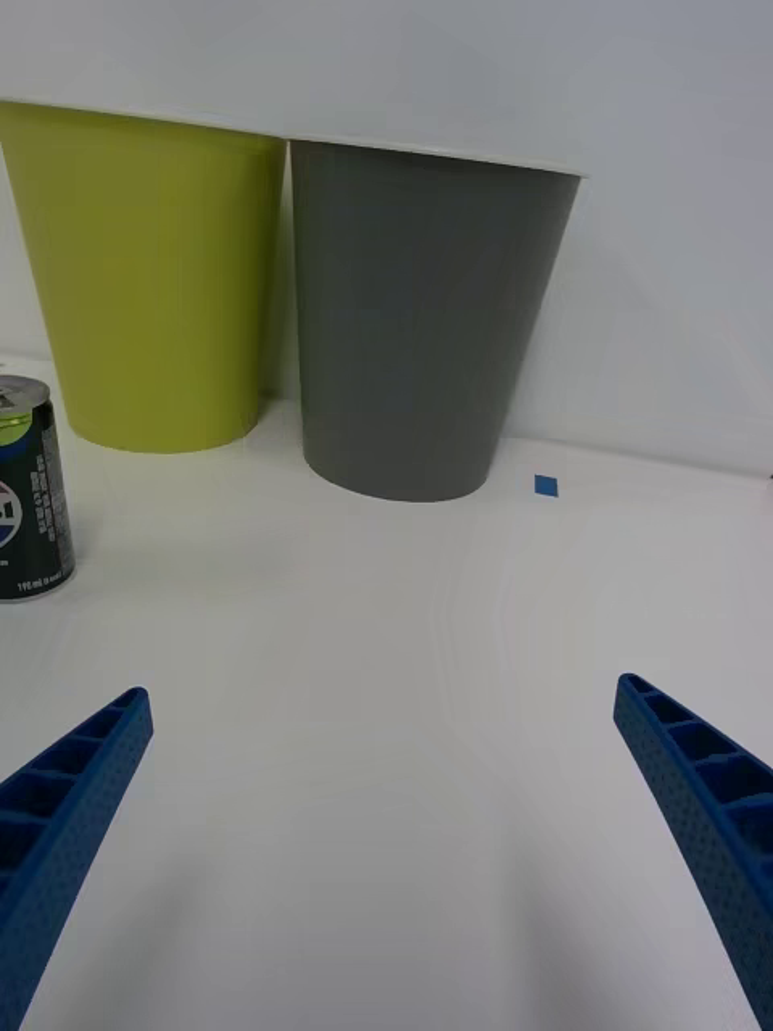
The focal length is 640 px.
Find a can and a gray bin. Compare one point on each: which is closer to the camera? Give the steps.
Can: pixel (36, 542), depth ≈ 31.1 cm
Gray bin: pixel (417, 313), depth ≈ 39.5 cm
Compare the depths: 31.1 < 39.5
Closer to the camera: can
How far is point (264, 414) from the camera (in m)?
0.594
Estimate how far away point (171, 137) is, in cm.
37.6
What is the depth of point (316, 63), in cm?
50.2
